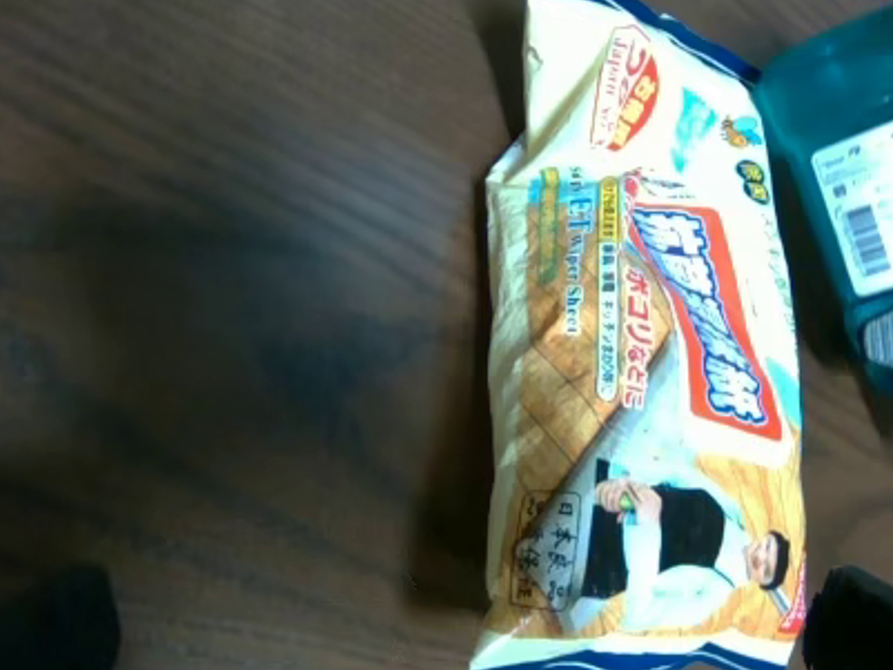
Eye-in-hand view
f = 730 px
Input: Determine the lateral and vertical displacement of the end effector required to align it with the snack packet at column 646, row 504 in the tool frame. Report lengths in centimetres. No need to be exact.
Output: 5 centimetres right and 4 centimetres down
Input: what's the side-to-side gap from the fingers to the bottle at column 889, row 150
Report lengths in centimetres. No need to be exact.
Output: 15 centimetres right
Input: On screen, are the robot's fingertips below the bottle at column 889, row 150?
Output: yes
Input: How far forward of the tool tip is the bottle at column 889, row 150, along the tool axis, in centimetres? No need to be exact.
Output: 18 centimetres
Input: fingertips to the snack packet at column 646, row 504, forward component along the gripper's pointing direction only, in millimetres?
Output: 67 millimetres
